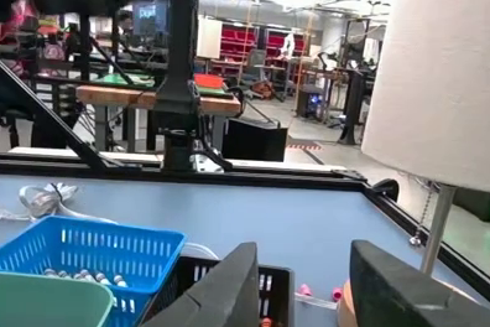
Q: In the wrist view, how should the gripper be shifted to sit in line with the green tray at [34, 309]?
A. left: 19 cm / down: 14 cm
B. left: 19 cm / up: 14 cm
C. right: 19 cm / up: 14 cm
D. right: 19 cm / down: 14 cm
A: A.
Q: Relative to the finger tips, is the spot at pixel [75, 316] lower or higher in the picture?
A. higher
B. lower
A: B.
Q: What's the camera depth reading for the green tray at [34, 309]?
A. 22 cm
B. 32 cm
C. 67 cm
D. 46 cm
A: B.
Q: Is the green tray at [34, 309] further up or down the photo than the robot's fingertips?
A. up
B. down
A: B.
